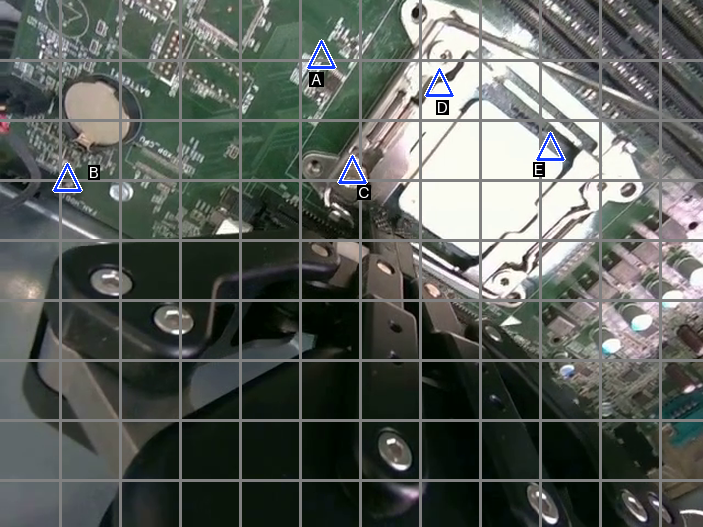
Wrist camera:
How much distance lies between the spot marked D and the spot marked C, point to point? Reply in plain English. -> I'd say 1.5 inches.
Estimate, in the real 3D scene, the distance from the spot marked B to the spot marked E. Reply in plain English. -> roughly 6.5 inches
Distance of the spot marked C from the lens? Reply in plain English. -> Its depth is about 5.6 inches.
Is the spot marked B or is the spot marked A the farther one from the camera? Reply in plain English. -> The spot marked B is the more distant one.
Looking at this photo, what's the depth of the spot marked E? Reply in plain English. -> 5.4 inches.
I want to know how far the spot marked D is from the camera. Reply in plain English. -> Roughly 5.0 inches from the viewpoint.
